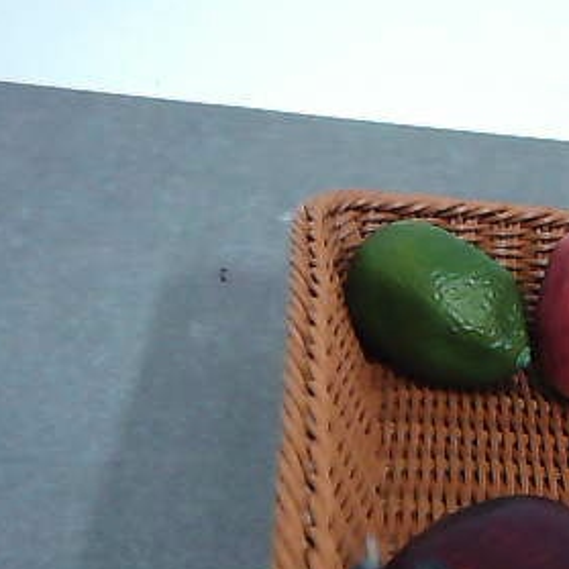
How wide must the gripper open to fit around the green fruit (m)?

About 0.079 meters.

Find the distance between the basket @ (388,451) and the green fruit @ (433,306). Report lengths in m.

About 0.058 meters.

